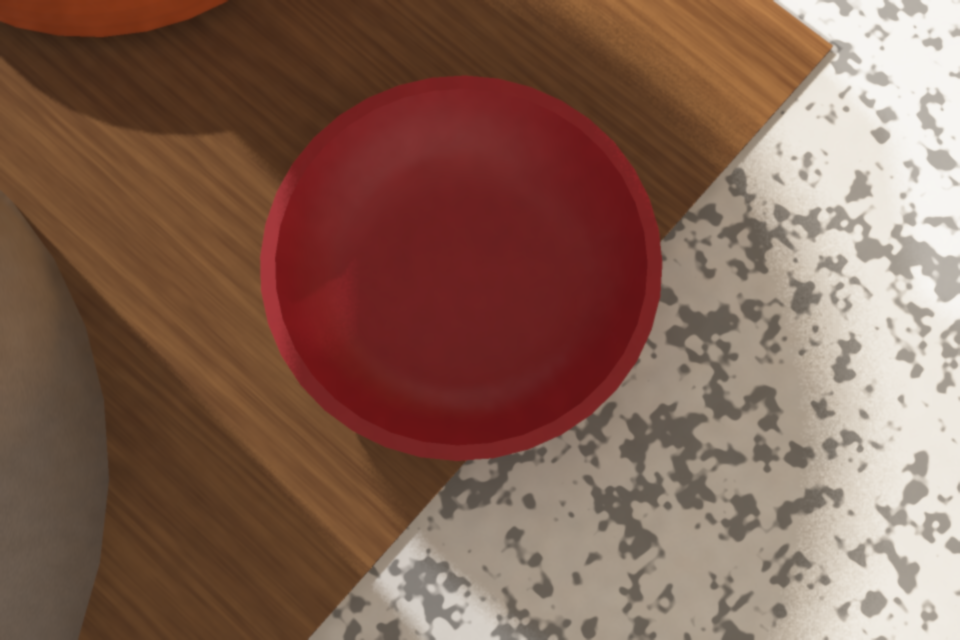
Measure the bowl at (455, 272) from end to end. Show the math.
Real size ≈ 8.0 cm
Edges: (322, 406), (599, 129)
Size in pixels = sqrt((599 - 322)^2 + (406 - 129)^2) = 392 px
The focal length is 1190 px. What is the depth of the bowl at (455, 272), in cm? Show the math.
Depth = focal length * real size / size in pixels = 1190 * 8.0 / 392 = 24.3 cm
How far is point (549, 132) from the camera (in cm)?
25.0
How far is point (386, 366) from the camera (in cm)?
24.8
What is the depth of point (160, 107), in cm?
26.8
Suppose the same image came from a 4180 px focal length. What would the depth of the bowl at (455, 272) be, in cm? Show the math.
Depth = focal length * real size / size in pixels = 4180 * 8.0 / 392 = 85.3 cm
